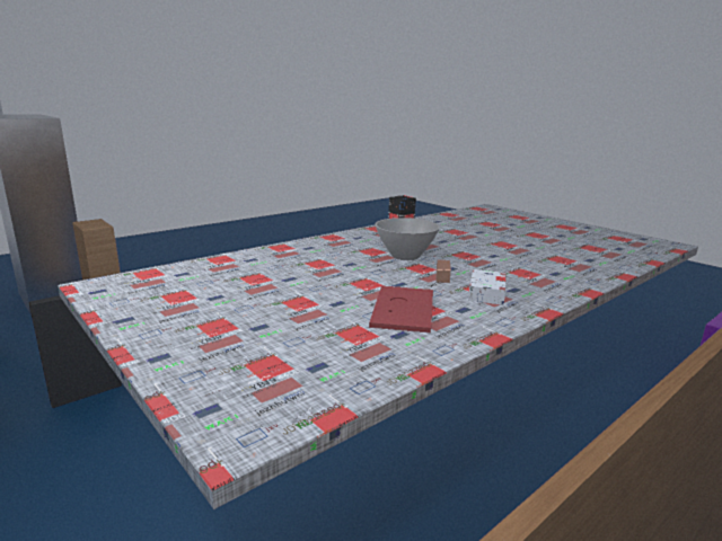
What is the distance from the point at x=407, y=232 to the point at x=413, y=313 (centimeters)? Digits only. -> 48.7
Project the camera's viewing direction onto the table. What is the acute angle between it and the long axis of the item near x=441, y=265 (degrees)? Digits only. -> 8
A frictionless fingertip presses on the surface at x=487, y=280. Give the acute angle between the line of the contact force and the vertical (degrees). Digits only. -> 0
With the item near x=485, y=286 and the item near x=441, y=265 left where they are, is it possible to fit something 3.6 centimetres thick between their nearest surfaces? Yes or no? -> Yes
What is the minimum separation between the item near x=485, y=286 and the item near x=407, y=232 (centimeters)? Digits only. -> 16.9
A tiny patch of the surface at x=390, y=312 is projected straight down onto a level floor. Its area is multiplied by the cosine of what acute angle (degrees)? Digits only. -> 0
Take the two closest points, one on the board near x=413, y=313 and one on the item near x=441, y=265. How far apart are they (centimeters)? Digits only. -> 8.0
